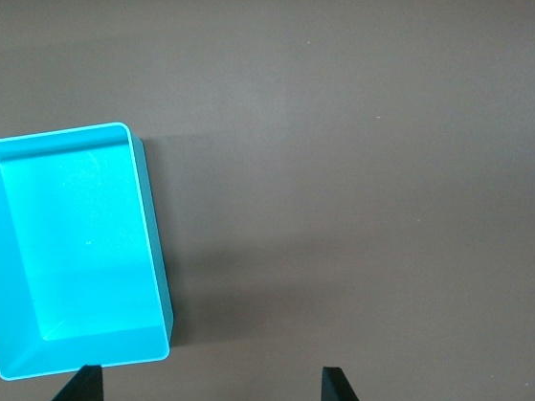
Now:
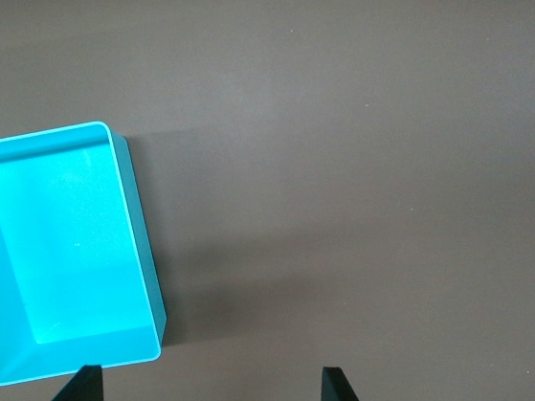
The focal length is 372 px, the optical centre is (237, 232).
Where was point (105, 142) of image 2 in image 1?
[125, 142]
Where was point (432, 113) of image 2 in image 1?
[441, 127]
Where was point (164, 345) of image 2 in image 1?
[172, 345]
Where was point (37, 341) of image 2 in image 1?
[44, 337]
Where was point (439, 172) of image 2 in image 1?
[447, 185]
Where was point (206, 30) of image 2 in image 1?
[225, 38]
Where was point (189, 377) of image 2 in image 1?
[193, 379]
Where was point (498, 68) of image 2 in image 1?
[506, 86]
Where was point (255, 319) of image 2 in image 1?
[261, 323]
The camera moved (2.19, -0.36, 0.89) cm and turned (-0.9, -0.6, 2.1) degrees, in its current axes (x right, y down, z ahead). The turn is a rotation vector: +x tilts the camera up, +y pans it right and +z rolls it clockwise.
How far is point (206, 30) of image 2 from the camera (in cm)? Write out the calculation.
In image 1: (225, 38)
Lens distortion: small
With the camera's turn undone = (225, 38) rotated by (0.9, 0.6, -2.1) degrees = (222, 31)
Parallax in x = 222 - 206 = 16 px
Pixels from centre = 222 - 237 = -15 px
Depth = (focal length * move right - pixels from centre * move ahead) / parallax = (372 * 2.19 - (-15) * 0.89) / 16 = (814.68 - (-13.35)) / 16 = 828.03 / 16 = 51.8 cm
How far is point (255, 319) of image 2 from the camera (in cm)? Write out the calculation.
In image 1: (261, 323)
Lens distortion: small
With the camera's turn undone = (261, 323) rotated by (0.9, 0.6, -2.1) degrees = (268, 316)
Parallax in x = 268 - 255 = 13 px
Pixels from centre = 268 - 237 = 31 px
Depth = (focal length * move right - pixels from centre * move ahead) / parallax = (372 * 2.19 - 31 * 0.89) / 13 = (814.68 - 27.59) / 13 = 787.09 / 13 = 60.5 cm
